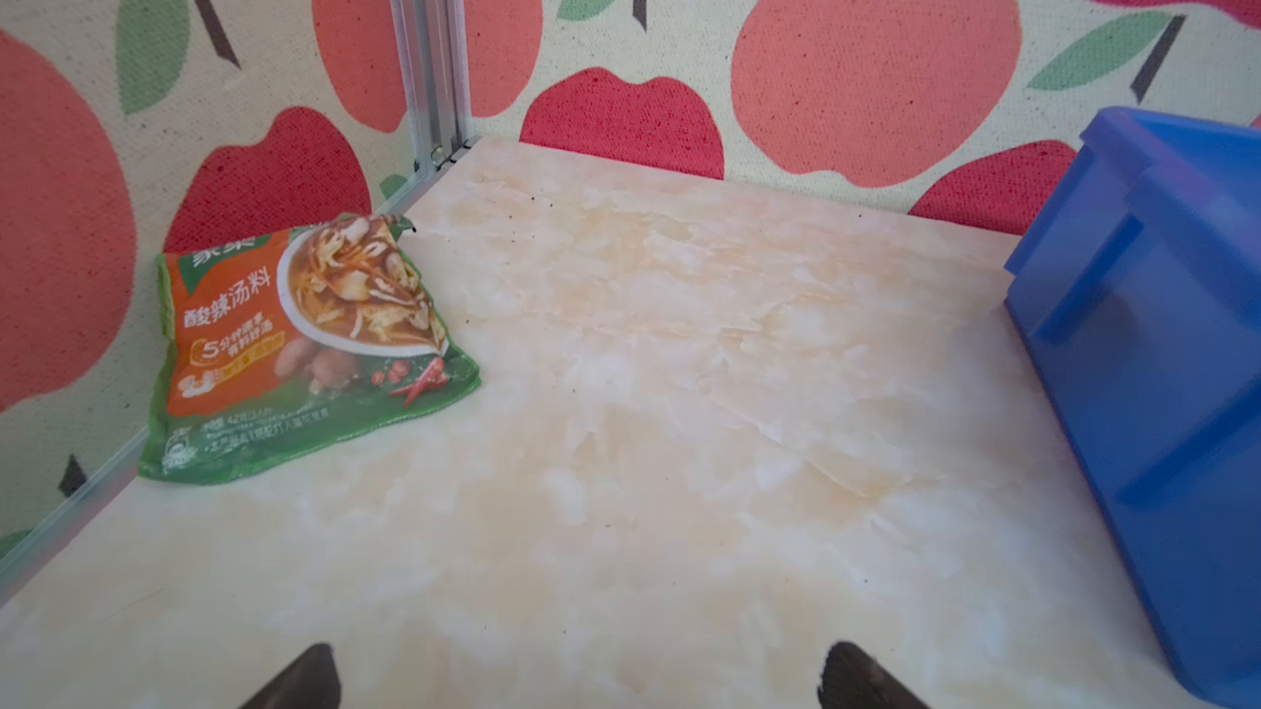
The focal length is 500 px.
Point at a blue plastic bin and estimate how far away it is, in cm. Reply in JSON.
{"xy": [1159, 258], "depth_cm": 19.0}
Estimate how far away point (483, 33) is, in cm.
41.1
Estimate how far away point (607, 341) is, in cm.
25.5
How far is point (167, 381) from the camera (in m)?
0.203
